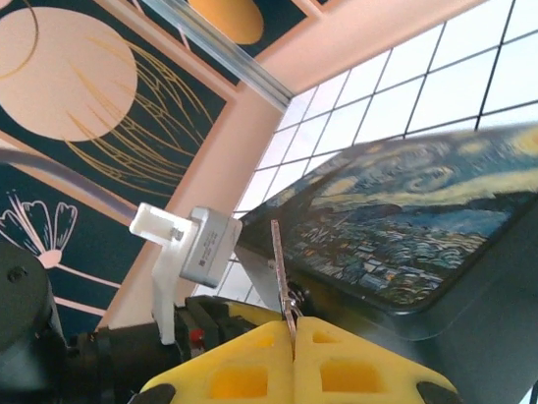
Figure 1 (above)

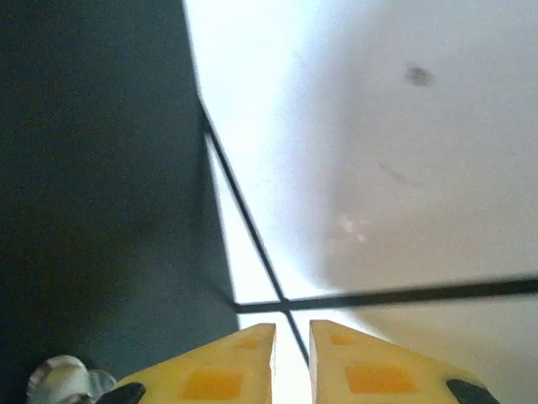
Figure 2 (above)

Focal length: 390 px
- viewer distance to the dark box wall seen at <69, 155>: 89 millimetres
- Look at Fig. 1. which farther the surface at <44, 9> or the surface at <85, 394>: the surface at <44, 9>
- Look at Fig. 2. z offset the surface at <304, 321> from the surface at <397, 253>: 29 millimetres
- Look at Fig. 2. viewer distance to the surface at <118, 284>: 100 millimetres
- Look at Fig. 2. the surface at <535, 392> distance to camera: 71 millimetres
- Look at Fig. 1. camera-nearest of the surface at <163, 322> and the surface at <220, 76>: the surface at <163, 322>
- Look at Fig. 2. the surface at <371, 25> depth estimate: 72 millimetres
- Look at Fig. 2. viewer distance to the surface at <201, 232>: 121 millimetres
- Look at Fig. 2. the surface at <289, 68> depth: 89 millimetres
